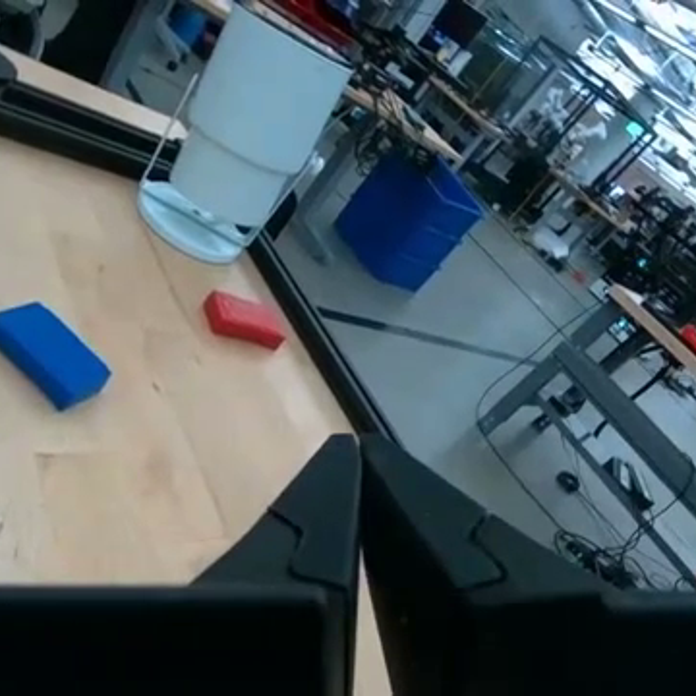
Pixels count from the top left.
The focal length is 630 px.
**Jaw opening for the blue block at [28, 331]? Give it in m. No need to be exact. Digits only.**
0.04

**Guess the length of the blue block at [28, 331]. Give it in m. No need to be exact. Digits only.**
0.07

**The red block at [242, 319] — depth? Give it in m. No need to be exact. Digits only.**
0.48

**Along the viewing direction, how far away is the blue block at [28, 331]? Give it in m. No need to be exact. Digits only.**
0.34

